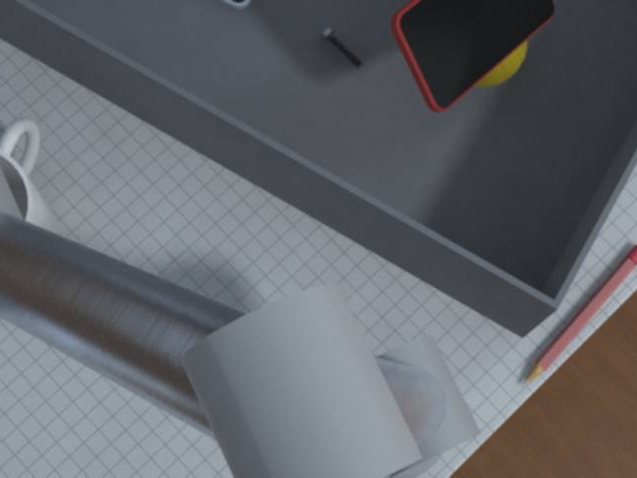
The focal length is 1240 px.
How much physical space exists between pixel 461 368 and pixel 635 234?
0.550 feet

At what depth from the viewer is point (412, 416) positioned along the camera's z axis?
55.0 cm

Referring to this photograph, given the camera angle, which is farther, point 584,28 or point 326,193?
point 584,28

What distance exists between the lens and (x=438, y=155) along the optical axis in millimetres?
935

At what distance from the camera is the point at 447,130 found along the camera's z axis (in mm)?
940

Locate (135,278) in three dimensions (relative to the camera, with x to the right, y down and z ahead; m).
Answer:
(-0.072, 0.016, 0.495)

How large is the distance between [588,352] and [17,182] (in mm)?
871

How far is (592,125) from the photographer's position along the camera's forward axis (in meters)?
0.94

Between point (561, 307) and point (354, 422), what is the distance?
1.788ft

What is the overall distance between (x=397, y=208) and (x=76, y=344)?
455 mm

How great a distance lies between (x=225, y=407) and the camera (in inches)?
15.91

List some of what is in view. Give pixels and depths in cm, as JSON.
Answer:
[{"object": "pencil", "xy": [586, 312], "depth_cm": 90.4}, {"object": "bolt", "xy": [340, 47], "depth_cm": 94.5}, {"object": "phone", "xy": [462, 41], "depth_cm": 84.8}]

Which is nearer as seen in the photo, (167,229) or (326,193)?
(326,193)

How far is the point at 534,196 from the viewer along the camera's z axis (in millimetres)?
930

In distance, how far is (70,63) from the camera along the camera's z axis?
2.958 ft

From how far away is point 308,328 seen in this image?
40.2cm

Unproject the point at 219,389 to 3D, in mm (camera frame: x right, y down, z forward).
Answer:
(-32, 49, 405)
